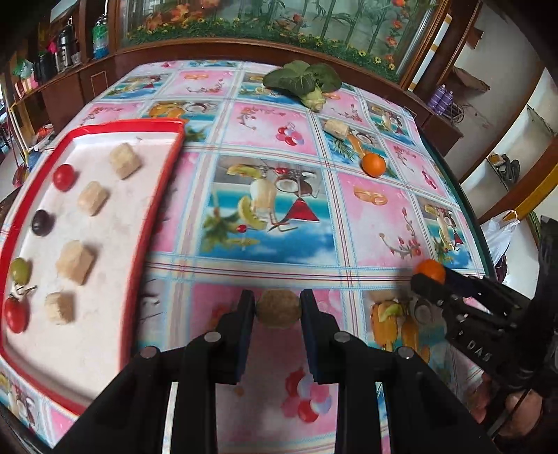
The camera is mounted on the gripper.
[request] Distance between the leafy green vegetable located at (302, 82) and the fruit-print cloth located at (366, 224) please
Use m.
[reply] 0.269 metres
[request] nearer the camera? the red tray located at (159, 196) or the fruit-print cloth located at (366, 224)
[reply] The red tray
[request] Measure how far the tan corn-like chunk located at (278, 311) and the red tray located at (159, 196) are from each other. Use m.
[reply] 0.130 metres
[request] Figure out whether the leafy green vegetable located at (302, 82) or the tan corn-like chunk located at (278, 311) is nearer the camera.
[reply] The tan corn-like chunk
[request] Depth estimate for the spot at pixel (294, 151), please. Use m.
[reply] 0.252 metres
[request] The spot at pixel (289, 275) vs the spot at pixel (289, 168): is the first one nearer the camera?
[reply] Yes
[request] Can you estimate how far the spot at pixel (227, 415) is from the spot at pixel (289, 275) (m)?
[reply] 0.120 metres
